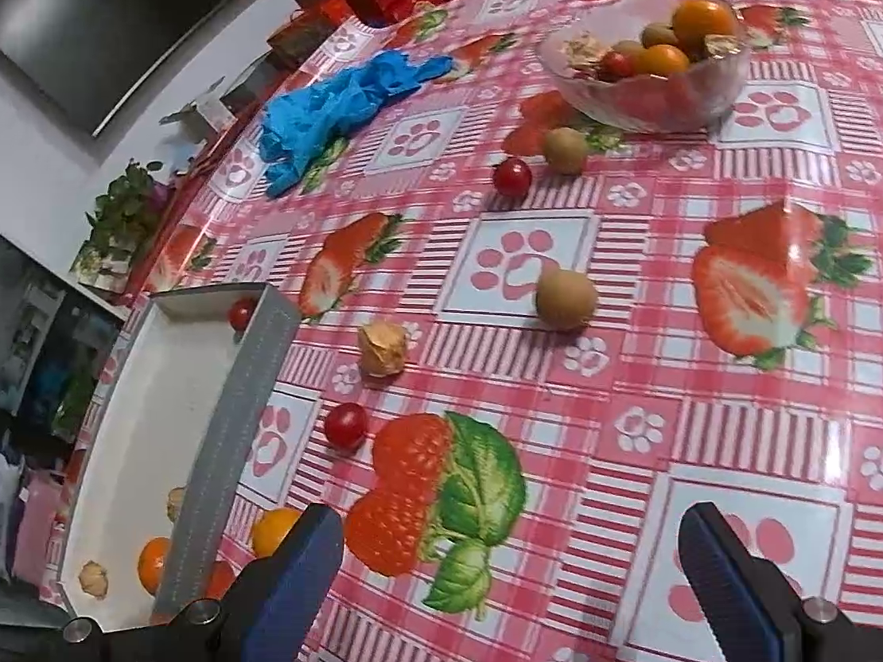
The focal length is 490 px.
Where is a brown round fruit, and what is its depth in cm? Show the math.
Pixel: (562, 294)
Edges: (534, 294), (596, 306)
Apparent span = sqrt((596 - 534)^2 + (306 - 294)^2) = 63 px
Physical span ≈ 2.6 cm
Distance from the camera = focal length * physical span / apparent span = 490 * 2.6 / 63 = 20.2 cm
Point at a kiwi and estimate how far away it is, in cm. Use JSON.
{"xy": [655, 33], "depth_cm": 24.0}
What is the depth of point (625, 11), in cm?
24.7
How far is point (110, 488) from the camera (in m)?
0.32
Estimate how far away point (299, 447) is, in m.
0.25
